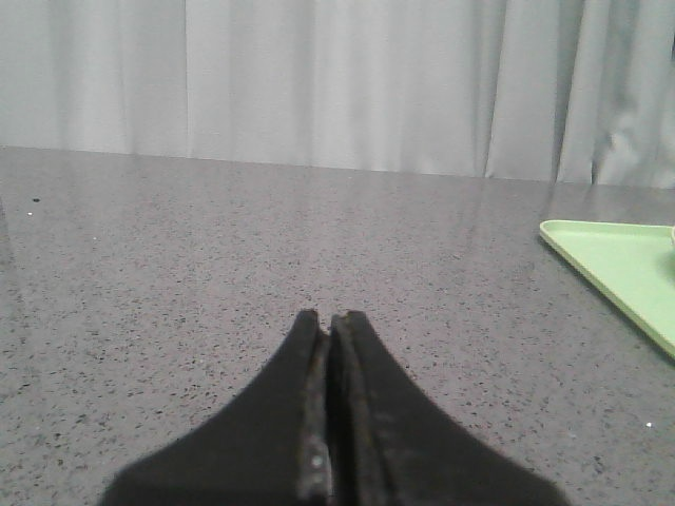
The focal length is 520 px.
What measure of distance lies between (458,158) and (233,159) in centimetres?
33.2

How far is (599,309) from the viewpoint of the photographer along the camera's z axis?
0.38 meters

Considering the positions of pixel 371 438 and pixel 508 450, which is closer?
pixel 371 438

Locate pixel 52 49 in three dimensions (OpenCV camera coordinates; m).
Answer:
(-0.393, -0.248, 0.716)

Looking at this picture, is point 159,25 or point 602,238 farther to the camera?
point 159,25

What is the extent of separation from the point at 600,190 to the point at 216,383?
2.132 ft

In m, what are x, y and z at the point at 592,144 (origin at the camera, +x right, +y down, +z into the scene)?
(0.370, -0.124, 0.760)

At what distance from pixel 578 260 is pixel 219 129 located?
0.52m

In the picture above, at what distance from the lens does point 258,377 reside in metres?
0.09

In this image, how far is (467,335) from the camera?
0.33m

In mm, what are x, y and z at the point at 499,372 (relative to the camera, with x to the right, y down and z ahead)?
(91, 81, 294)

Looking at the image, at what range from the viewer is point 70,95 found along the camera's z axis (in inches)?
29.01

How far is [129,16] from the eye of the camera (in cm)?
70.1

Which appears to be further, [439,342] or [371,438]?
[439,342]

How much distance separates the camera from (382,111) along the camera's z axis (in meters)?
0.74

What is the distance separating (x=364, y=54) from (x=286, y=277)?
1.420ft

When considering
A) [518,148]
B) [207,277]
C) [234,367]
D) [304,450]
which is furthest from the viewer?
[518,148]

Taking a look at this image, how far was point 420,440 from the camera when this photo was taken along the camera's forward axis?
0.07m

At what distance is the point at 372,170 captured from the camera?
2.532 feet

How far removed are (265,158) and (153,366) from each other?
1.706 feet

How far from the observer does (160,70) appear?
0.72 m

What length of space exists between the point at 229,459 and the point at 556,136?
782mm

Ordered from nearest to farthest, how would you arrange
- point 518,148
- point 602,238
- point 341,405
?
point 341,405, point 602,238, point 518,148
